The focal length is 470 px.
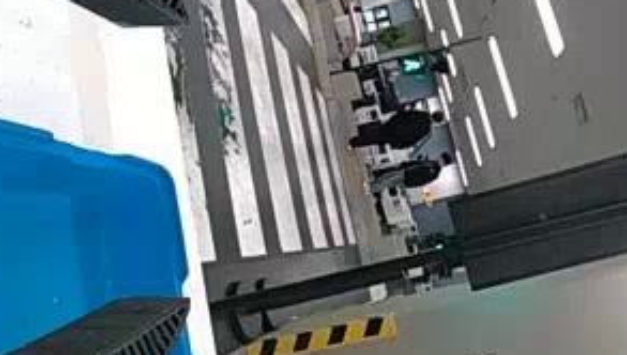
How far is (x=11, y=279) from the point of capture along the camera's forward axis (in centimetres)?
40.4

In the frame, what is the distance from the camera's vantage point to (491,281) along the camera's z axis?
1660 mm

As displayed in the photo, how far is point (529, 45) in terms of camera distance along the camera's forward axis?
504.9 cm

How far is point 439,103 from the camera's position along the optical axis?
7.714m

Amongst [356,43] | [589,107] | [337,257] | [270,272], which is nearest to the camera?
[270,272]

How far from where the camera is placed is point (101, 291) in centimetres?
48.1

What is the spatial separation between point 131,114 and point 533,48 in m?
5.250

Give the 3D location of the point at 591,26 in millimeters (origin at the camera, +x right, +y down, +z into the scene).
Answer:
(2232, -1212, 3465)

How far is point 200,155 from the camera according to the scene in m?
2.533

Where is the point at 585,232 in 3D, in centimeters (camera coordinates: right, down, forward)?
(95.0, 19.3, 154.2)

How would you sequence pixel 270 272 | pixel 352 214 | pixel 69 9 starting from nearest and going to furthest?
pixel 69 9
pixel 270 272
pixel 352 214

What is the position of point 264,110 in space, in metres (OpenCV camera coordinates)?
(-0.391, -0.551, 3.825)

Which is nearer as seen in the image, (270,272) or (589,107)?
(270,272)

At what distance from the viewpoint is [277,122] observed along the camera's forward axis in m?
4.104

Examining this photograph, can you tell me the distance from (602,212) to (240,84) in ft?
8.490

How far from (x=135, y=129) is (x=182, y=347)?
280mm

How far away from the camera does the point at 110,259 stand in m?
0.492

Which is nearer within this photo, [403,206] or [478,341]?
[478,341]

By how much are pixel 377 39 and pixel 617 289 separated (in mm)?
6124

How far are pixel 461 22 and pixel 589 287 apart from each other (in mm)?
5653

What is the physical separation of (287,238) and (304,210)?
676 millimetres

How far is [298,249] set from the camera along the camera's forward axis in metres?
3.848

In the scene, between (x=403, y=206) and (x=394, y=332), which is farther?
(x=403, y=206)
